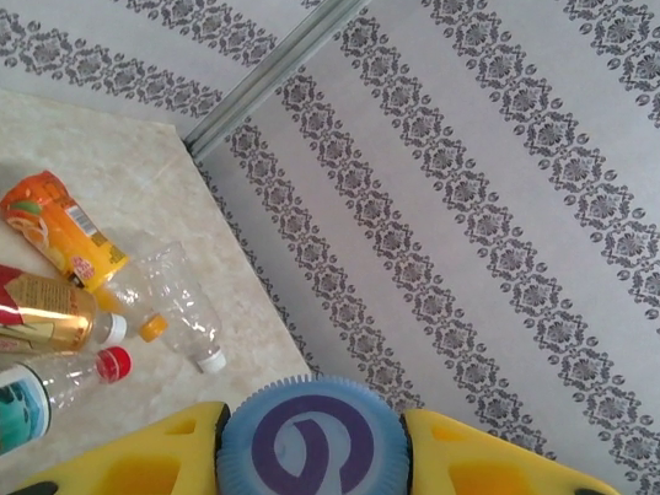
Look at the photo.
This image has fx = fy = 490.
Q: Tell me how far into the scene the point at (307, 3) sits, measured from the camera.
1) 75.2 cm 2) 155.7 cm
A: 1) 75.2 cm
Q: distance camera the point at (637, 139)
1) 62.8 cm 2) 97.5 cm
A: 1) 62.8 cm
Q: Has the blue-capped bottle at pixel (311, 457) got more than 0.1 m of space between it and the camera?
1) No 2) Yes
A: 1) No
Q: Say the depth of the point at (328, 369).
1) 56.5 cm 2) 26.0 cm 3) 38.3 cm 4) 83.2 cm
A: 4) 83.2 cm
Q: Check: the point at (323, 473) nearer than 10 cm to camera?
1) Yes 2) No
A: 1) Yes
